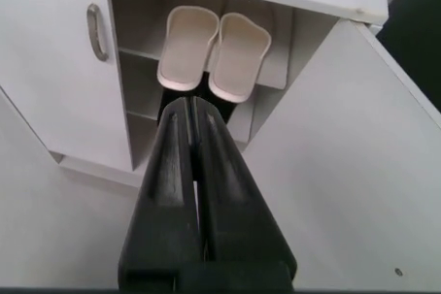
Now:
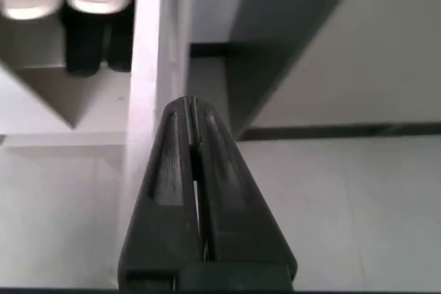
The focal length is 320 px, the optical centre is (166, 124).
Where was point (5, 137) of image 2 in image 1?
[64, 157]
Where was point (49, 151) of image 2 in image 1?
[97, 181]
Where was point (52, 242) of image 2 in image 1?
[76, 265]
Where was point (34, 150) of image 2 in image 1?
[84, 176]
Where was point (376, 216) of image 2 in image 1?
out of view
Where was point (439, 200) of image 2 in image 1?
out of view
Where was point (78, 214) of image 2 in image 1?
[106, 247]
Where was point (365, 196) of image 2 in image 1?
out of view
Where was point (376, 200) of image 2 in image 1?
out of view
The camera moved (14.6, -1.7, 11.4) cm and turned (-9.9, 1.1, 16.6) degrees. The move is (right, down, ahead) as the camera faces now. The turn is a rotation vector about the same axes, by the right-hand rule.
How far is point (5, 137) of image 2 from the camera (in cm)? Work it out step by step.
Match in image 1: (64, 157)
Lens distortion: small
With the camera's turn undone = (64, 157) rotated by (9.9, -1.1, -16.6) degrees = (64, 131)
Disparity in x = 64 - 5 = 59 px
Pixels from centre = 64 - 166 = -102 px
Depth = (focal length * move right - pixels from centre * move ahead) / disparity = (320 * 14.6 - (-102) * 11.4) / 59 = (4672 - (-1162.8)) / 59 = 5834.8 / 59 = 98.9 cm
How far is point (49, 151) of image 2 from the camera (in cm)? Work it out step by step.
Match in image 1: (97, 181)
Lens distortion: small
With the camera's turn undone = (97, 181) rotated by (9.9, -1.1, -16.6) degrees = (103, 144)
Disparity in x = 103 - 49 = 54 px
Pixels from centre = 103 - 166 = -63 px
Depth = (focal length * move right - pixels from centre * move ahead) / disparity = (320 * 14.6 - (-63) * 11.4) / 54 = (4672 - (-718.2)) / 54 = 5390.2 / 54 = 99.8 cm
